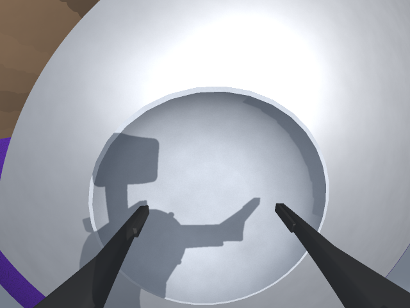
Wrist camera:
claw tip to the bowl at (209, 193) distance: 2.6 cm
